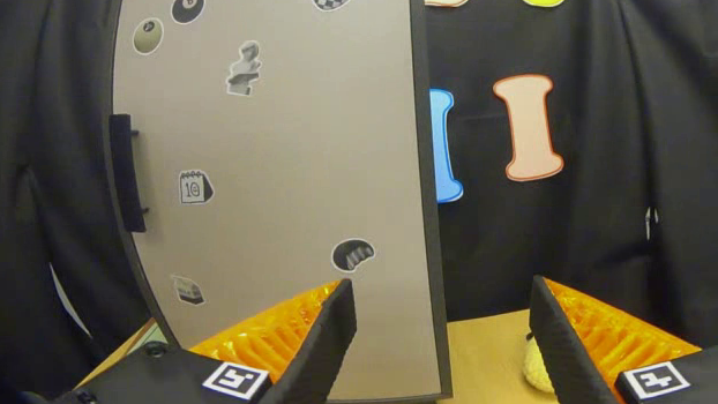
Measured from the camera, the cabinet door near (268, 147) is 14.9 in away.
Of point (461, 253) and point (429, 208), the lower depth value goes to point (429, 208).
The depth of point (420, 272) minus the depth of point (356, 72) comes out to 2.4 in.
Point (570, 326) lies at roughly 4.1 in from the camera.
